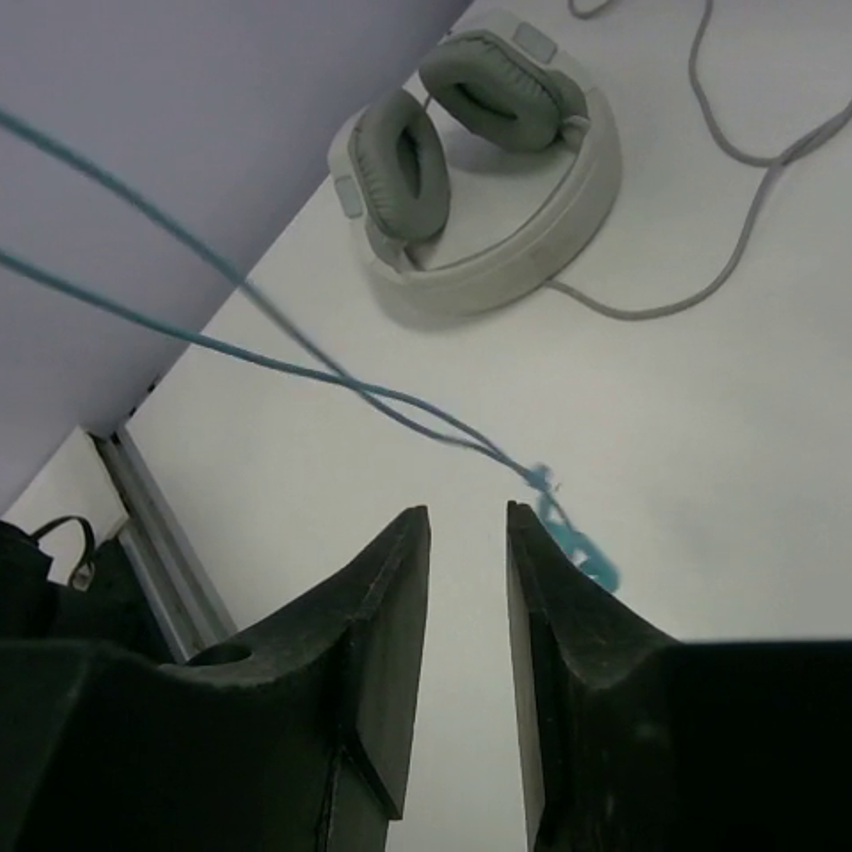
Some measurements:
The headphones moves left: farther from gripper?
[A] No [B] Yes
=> A
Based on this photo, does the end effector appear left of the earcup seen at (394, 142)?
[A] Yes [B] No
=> B
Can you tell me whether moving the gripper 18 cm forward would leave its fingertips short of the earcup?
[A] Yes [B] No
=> A
